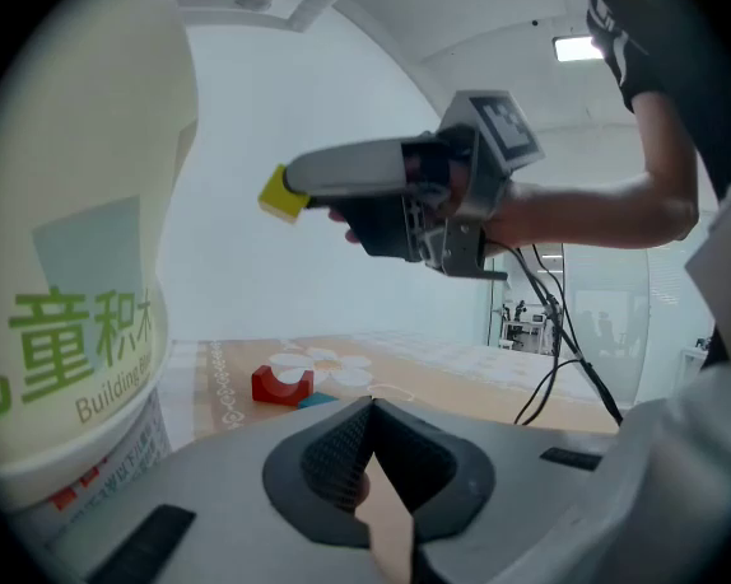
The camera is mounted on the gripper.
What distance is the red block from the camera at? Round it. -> 8 inches.
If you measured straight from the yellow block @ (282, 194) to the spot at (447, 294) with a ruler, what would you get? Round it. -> 48 inches.
